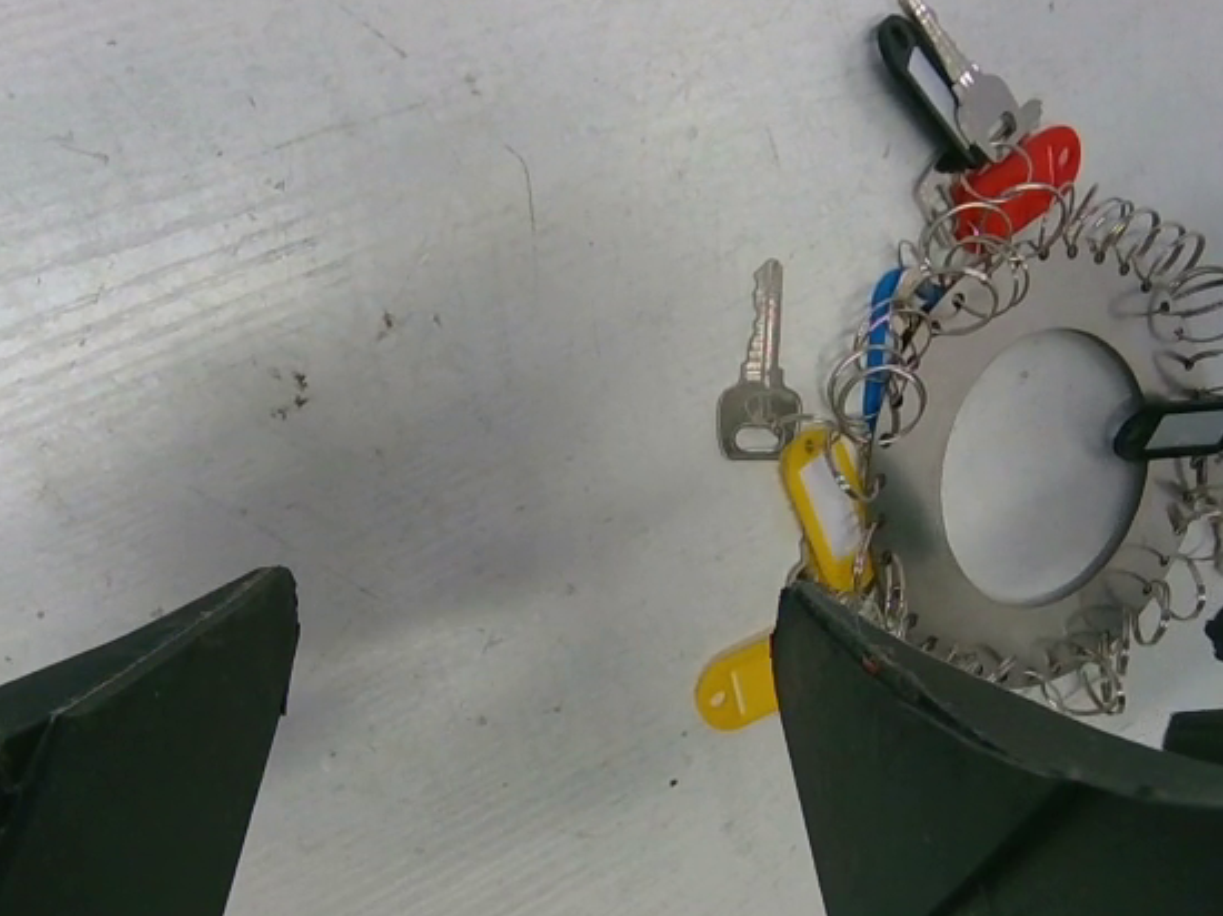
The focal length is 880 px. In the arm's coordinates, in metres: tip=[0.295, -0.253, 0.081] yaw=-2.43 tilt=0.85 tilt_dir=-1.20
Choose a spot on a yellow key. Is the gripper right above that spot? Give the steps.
Yellow key: at (734, 694)
Spot straight below the gripper: (447, 538)
Offset right in the image ≈ 0.081 m
Offset up in the image ≈ -0.047 m
Image right, in the arm's axes = (cos(yaw), sin(yaw)) = (cos(-2.43), sin(-2.43)) = (-0.757, -0.653)
Image up, in the arm's axes = (-sin(yaw), cos(yaw)) = (0.653, -0.757)
Move = offset right · image right + offset up · image up = 0.081 · (-0.757, -0.653) + (-0.047) · (0.653, -0.757) = (-0.092, -0.017) m
New position = tip + move = (0.295, -0.253) + (-0.092, -0.017) = (0.203, -0.270) m
Distance to move = √((-0.092)² + (-0.017)²) = 0.094 m
Lined up (within 0.02 m)? 0.094 ≥ 0.02, so no
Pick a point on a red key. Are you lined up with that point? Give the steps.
Red key: at (1050, 152)
Spot straight below the gripper: (447, 538)
Offset right in the image ≈ 0.176 m
Offset up in the image ≈ 0.106 m
Image right, in the arm's axes = (cos(yaw), sin(yaw)) = (cos(-2.43), sin(-2.43)) = (-0.757, -0.653)
Image up, in the arm's axes = (-sin(yaw), cos(yaw)) = (0.653, -0.757)
Move = offset right · image right + offset up · image up = 0.176 · (-0.757, -0.653) + 0.106 · (0.653, -0.757) = (-0.064, -0.195) m
New position = tip + move = (0.295, -0.253) + (-0.064, -0.195) = (0.231, -0.448) m
Distance to move = √((-0.064)² + (-0.195)²) = 0.205 m
Lined up (within 0.02 m)? 0.205 ≥ 0.02, so no
